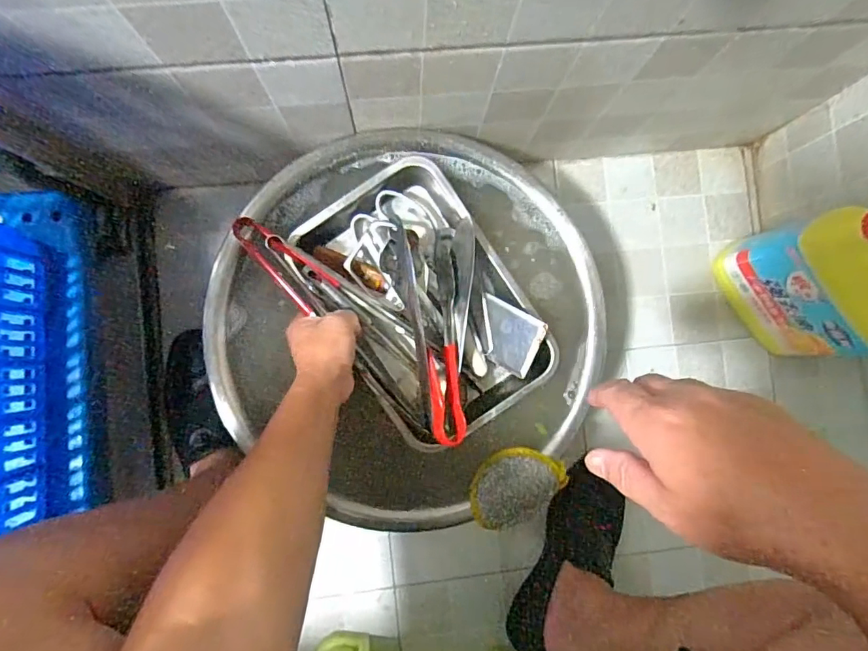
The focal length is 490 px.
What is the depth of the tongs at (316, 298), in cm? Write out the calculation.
Edge pixels: (235, 219), (428, 420)
Physical span ~ 32.4 cm
Apparent span = sqrt((428 - 235)**2 + (420 - 219)**2) = 279 px
Distance from the camera = focal length * physical span / apparent span = 490 * 32.4 / 279 = 56.9 cm
